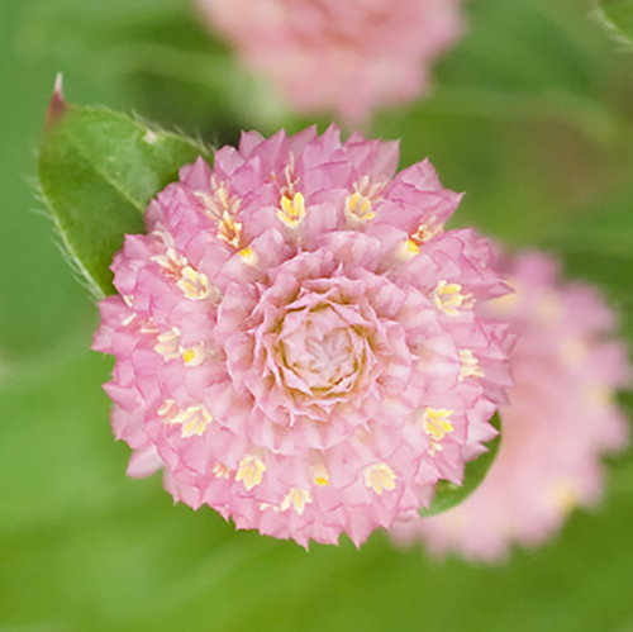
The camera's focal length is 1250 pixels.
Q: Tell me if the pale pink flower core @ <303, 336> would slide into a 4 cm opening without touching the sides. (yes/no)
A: yes
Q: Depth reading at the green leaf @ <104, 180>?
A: ~7.1 cm
